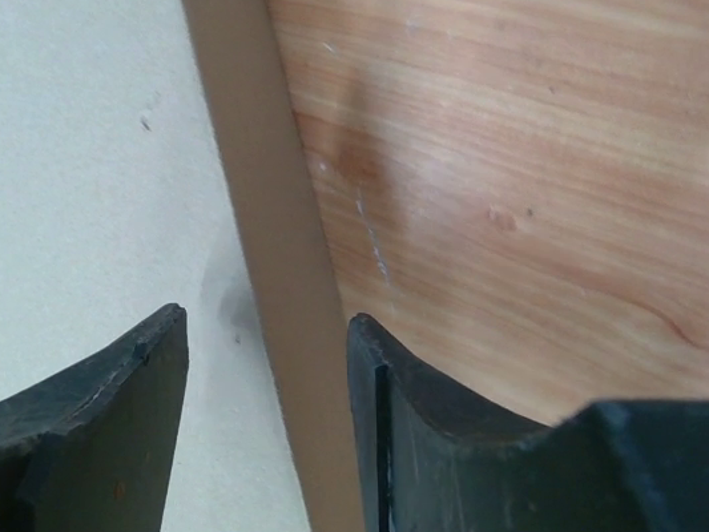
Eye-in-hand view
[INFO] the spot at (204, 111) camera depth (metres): 0.145
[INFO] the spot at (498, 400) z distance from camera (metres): 0.189
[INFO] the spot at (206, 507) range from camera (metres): 0.168
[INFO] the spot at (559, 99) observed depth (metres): 0.166
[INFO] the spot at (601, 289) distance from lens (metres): 0.170
